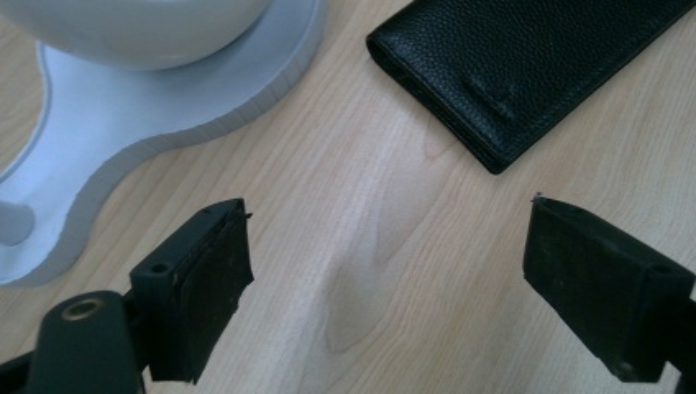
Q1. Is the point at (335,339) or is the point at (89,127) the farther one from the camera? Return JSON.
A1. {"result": "point at (89,127)"}

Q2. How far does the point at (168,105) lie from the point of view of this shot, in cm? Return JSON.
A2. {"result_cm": 18.2}

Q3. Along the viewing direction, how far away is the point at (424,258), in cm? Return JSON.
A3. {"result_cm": 15.8}

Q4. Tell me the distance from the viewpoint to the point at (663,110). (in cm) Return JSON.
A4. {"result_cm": 16.4}

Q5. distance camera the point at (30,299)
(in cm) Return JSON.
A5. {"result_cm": 17.5}

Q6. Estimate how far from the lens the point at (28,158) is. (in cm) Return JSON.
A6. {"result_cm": 18.4}

